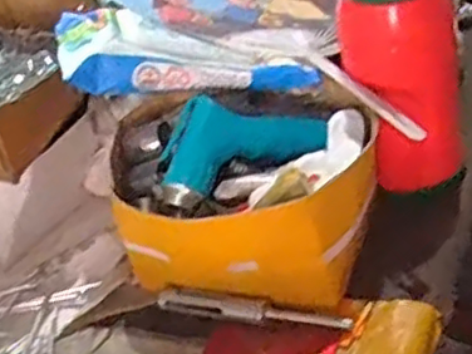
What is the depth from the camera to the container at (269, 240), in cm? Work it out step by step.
Opposite edges: (110, 202), (372, 202)
Actual span parallel to the image plane ≈ 18.3 cm
Apparent span = 372 − 110 = 262 px
Focal length ≈ 780 px
Depth = focal length × actual span / apparent span = 780 × 18.3 / 262 = 54.5 cm
